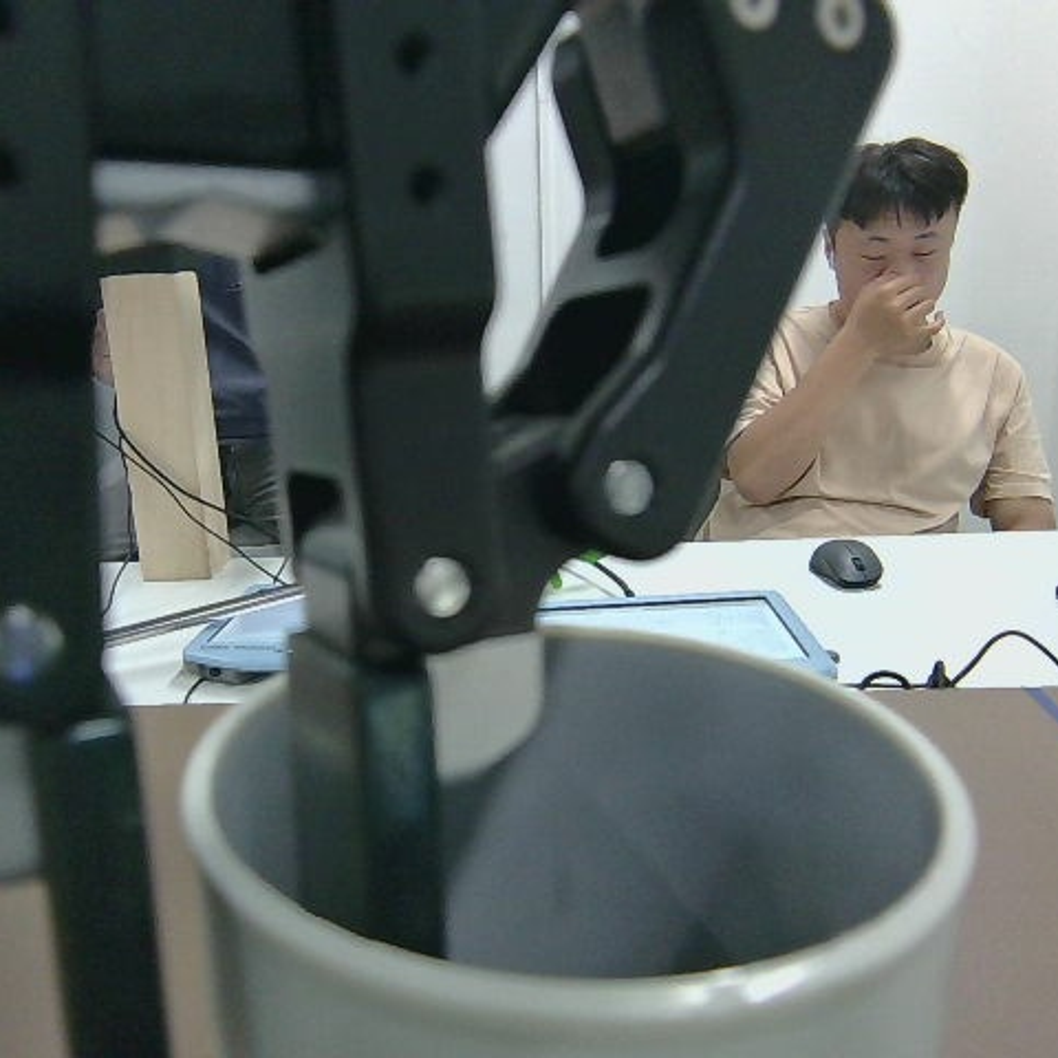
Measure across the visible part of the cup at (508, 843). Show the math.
Physical span ≈ 8.3 cm
Opposite edges: (190, 843), (973, 843)
Apparent span = 973 - 190 = 783 px
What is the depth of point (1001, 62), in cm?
233.5
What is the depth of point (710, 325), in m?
0.109
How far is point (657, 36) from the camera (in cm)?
10.5
